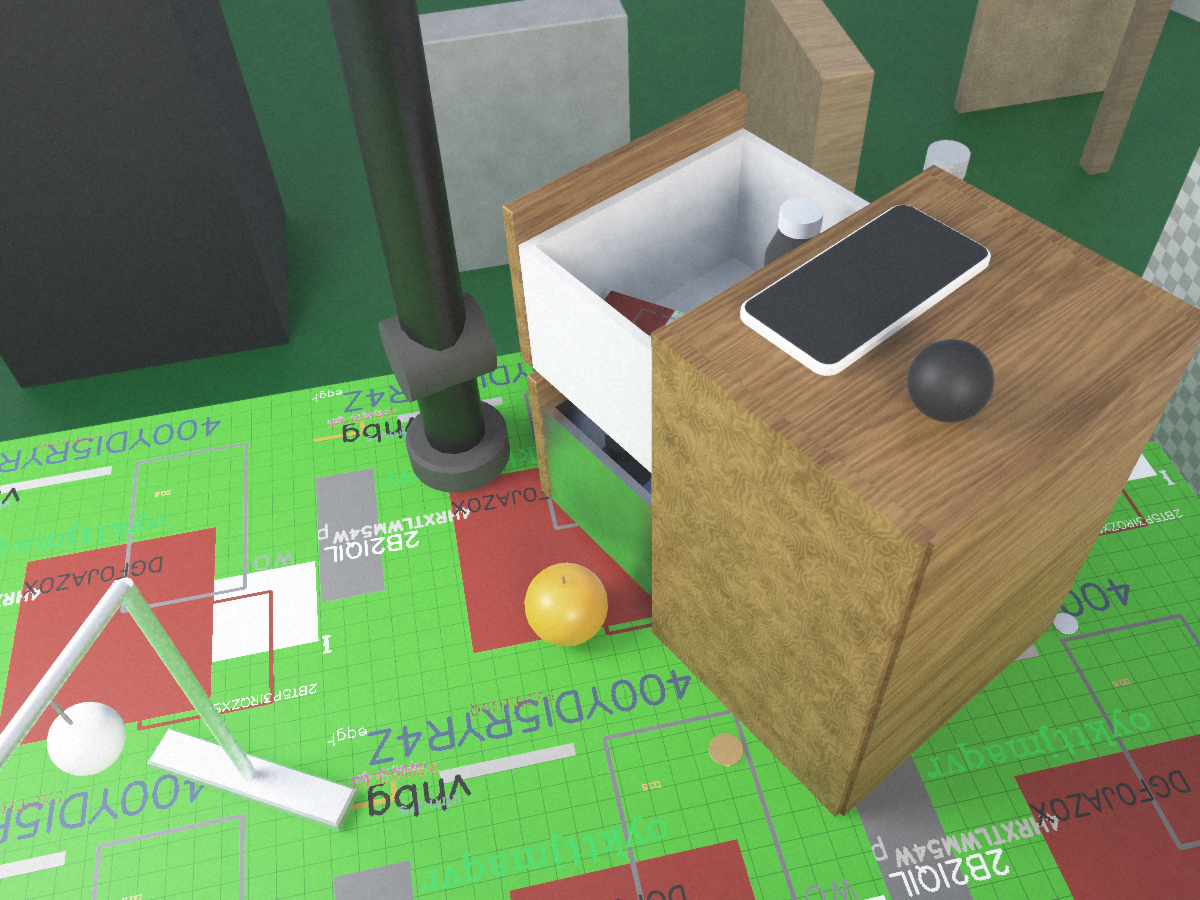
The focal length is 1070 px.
> What's the distance from my viewpoint to the phone seen at (864,288) (centimetres)? Leave out the unit.
62.7
> In this image, is the coin seen at (1065,623) over 190 centimeters away from the camera? Write 1 for yes and 0 for no.
0
> Give me the depth of point (161,289). In centimetres, please. Leave out the unit.
211.5
> Next, the distance between the coin seen at (1065,623) and the ball seen at (86,739). In centimetres, please. Leave out the unit.
70.7
